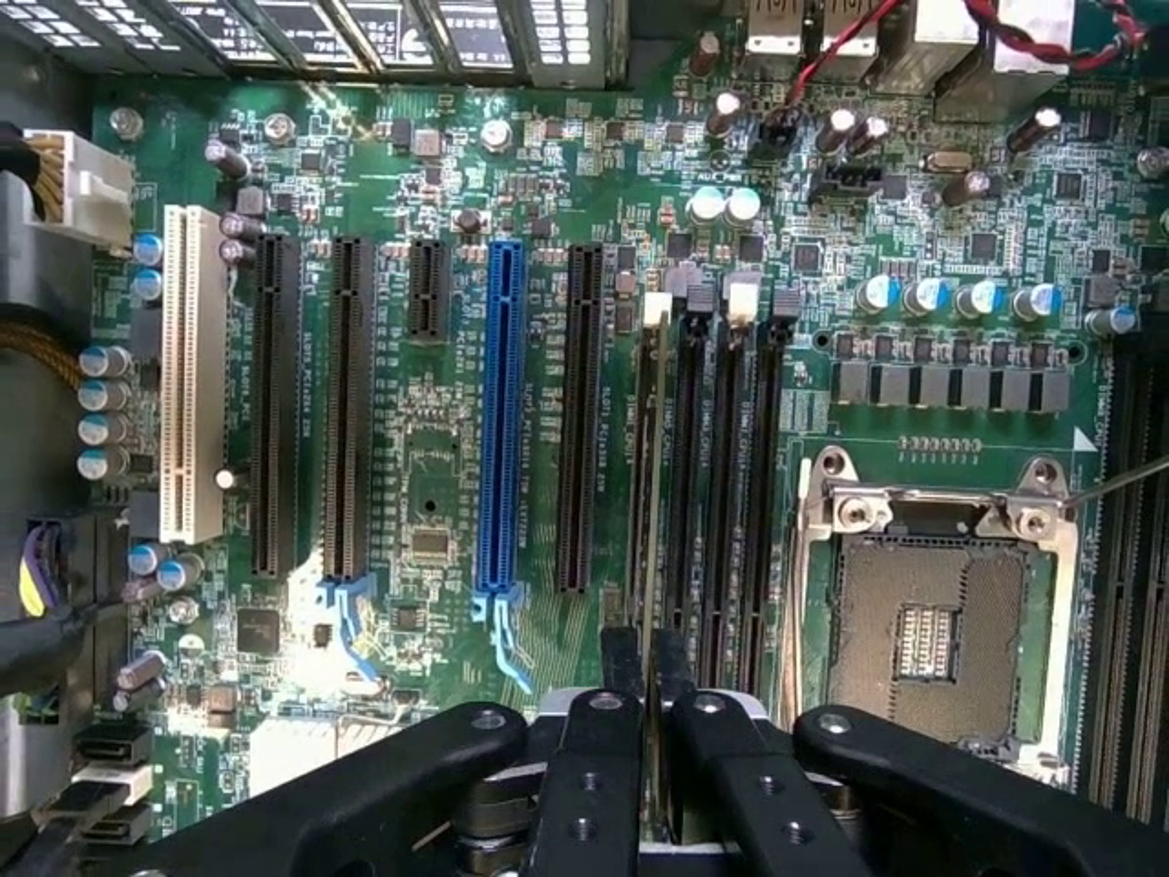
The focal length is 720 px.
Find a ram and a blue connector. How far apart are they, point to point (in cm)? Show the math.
Ram: at (645, 512), depth ≈ 18.9 cm
Blue connector: at (501, 422), depth ≈ 18.6 cm
Difference in the image plane ≈ 4.4 cm
Depth difference = 18.9 - 18.6 = 0.3 cm
Straight-line distance = √(difference in the image plane² + depth difference²) = √(4.4² + 0.3²) = 4.4 cm
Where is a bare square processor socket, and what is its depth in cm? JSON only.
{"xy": [932, 602], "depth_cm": 18.9}
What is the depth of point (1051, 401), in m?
0.180
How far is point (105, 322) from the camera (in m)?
0.192
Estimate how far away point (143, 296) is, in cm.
18.4
